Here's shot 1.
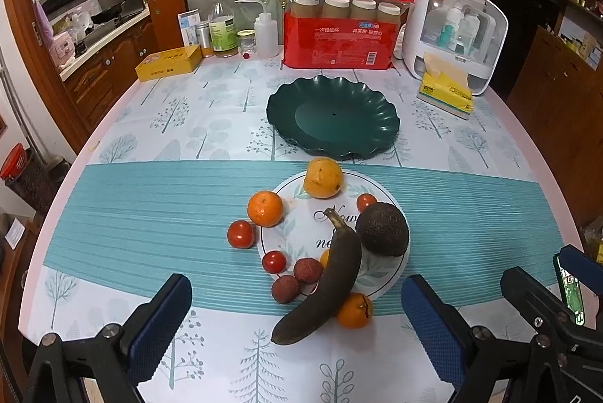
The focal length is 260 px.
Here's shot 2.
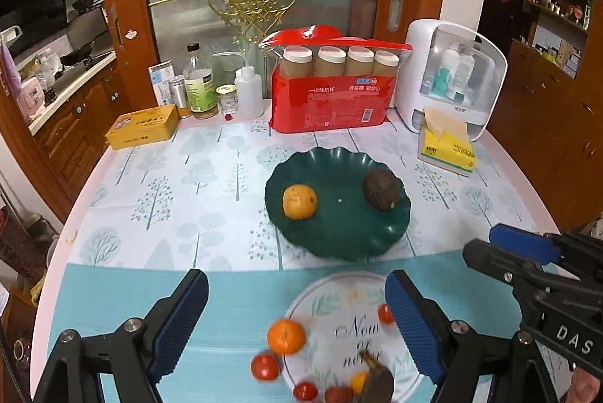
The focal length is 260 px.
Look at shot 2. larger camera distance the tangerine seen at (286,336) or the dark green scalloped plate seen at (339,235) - The dark green scalloped plate
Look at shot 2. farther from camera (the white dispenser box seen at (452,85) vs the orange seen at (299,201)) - The white dispenser box
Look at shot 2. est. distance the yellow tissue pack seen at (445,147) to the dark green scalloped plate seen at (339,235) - 31.9 cm
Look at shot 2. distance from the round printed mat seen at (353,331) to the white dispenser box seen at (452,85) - 59.6 cm
